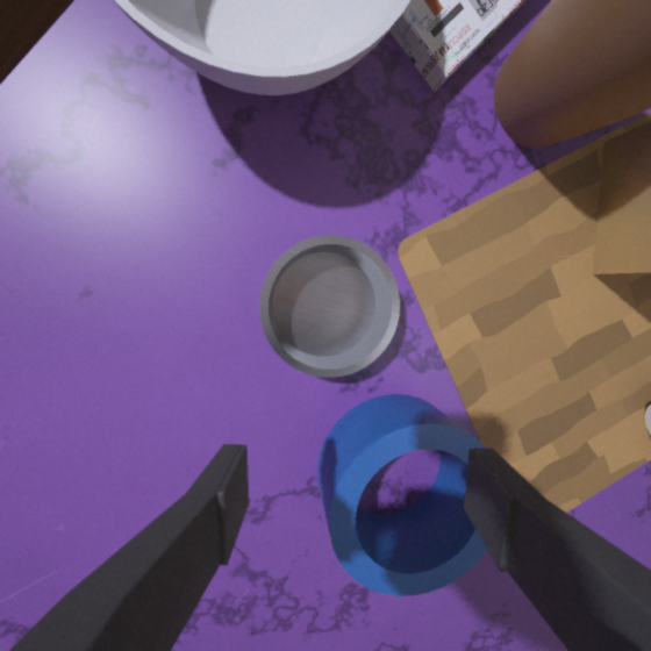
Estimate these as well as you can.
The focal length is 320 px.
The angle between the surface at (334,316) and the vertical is 90 degrees.
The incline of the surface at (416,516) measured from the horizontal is 90 degrees.
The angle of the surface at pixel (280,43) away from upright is 90 degrees.
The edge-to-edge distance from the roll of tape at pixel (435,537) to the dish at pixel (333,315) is 31 millimetres.
